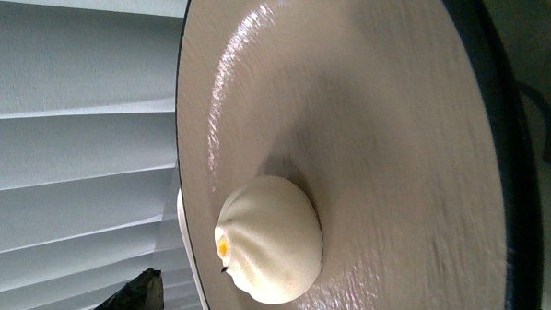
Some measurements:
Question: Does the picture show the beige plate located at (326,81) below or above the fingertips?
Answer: above

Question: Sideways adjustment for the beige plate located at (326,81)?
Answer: right 0.4 inches

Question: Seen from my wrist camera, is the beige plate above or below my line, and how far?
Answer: up 1.6 inches

